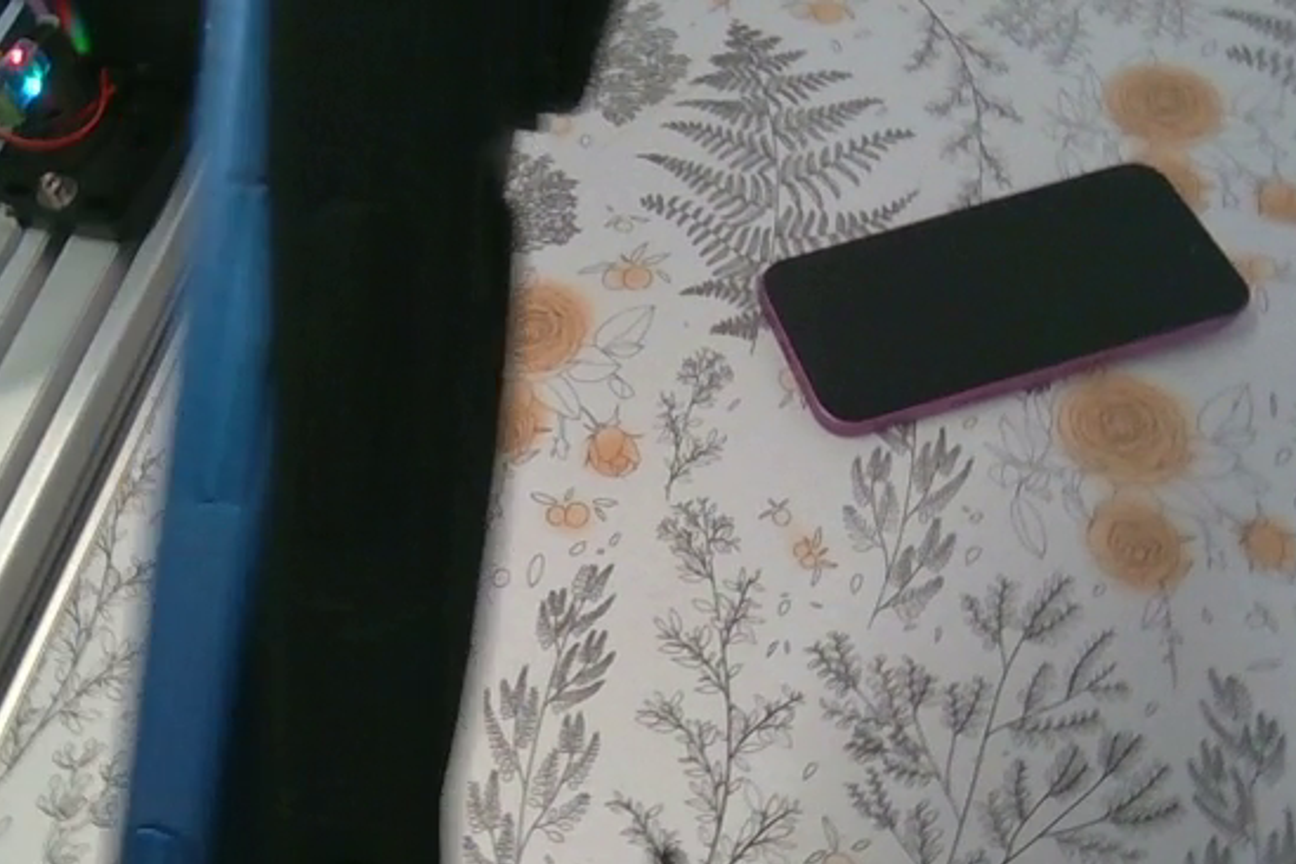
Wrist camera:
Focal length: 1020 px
Query: The phone at (985, 300) — depth?
Result: Approx. 13.2 in.
Query: How long is the phone at (985, 300) in reality?
Result: Approx. 5.9 in.
